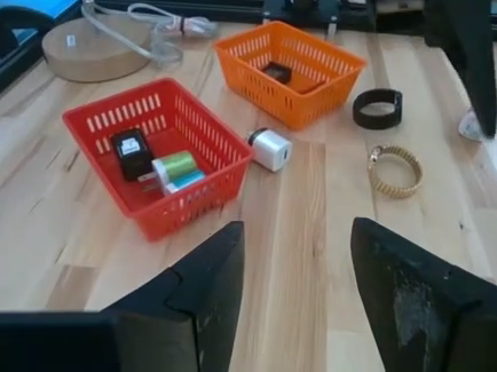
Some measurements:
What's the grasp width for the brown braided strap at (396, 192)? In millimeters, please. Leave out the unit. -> 55
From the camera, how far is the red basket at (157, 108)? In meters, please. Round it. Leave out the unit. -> 0.39
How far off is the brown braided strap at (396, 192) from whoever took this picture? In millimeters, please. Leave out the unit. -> 348
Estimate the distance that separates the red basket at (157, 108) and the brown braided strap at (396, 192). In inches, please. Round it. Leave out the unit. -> 10
